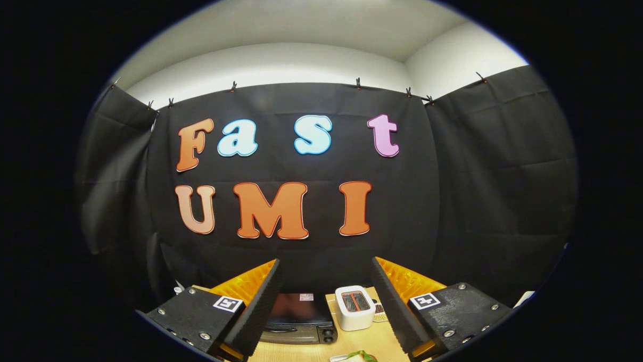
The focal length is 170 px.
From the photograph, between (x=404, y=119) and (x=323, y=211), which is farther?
(x=404, y=119)

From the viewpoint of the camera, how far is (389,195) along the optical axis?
88.0cm

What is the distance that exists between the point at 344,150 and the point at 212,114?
0.833 meters

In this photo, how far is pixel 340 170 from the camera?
2.816 ft

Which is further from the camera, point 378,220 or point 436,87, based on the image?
point 436,87

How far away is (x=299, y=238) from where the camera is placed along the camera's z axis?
2.588 ft

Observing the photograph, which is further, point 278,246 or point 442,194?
point 442,194

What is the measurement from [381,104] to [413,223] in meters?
0.860

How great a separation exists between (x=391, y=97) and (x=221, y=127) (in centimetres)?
109.3

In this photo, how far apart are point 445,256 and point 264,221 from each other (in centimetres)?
111.9

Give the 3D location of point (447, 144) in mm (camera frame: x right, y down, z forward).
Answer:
(845, -296, 931)

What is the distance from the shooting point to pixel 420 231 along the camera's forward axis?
88.1 centimetres

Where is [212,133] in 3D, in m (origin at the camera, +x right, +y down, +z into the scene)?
(-0.617, -0.319, 0.819)

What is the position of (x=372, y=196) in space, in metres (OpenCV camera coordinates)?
(0.260, 0.091, 0.864)

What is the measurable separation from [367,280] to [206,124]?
4.559ft

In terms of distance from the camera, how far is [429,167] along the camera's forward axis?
37.48 inches

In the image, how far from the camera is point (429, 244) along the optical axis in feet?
2.885

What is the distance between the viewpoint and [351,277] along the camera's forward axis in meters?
0.794

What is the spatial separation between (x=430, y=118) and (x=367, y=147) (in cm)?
68.4

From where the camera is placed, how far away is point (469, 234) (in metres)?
0.712

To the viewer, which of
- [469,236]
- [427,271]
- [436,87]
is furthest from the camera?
[436,87]

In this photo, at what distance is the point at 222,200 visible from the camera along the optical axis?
0.776 m

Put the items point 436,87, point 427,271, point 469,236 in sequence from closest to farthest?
1. point 469,236
2. point 427,271
3. point 436,87
